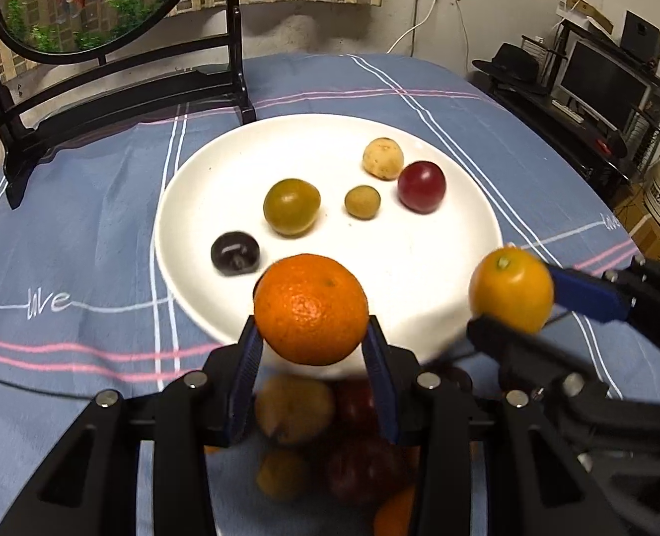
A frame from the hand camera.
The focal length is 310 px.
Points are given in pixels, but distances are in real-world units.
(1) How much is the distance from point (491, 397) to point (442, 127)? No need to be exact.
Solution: 311 mm
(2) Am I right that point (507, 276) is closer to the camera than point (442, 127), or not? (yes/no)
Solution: yes
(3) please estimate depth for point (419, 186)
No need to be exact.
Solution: 228 mm
